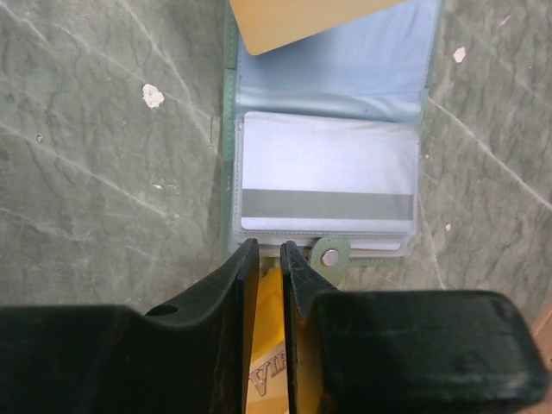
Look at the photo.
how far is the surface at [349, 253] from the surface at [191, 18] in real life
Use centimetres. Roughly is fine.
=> Estimated: 13 centimetres.
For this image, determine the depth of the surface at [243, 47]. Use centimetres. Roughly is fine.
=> That's 15 centimetres.
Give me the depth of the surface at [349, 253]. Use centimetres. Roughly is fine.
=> Looks like 17 centimetres.
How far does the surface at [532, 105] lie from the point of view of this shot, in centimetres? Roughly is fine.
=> It's roughly 20 centimetres from the lens.
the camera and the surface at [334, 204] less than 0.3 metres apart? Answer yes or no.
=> yes
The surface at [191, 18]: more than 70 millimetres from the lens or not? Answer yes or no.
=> yes
